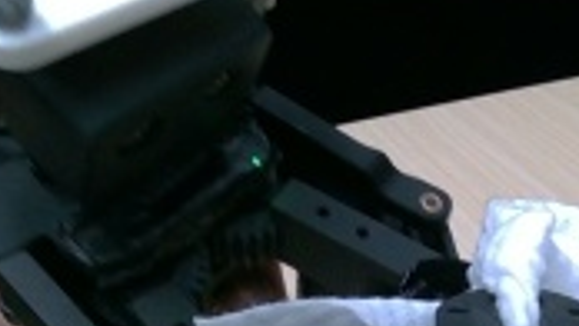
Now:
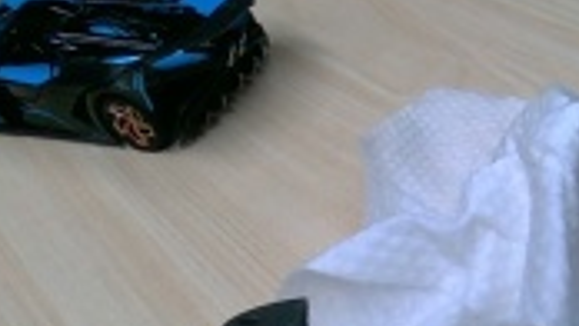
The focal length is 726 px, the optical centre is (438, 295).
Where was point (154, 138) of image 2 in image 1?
out of view
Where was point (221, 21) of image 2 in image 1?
out of view
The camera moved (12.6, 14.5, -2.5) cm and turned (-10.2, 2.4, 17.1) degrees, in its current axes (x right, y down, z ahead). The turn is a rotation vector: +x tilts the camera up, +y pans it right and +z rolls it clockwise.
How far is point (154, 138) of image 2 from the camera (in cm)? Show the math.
Match in image 1: out of view, so can't triangulate
Depth by eye: about 23.5 cm
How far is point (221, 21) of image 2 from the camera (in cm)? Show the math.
Match in image 1: out of view, so can't triangulate
Depth by eye: about 23.1 cm
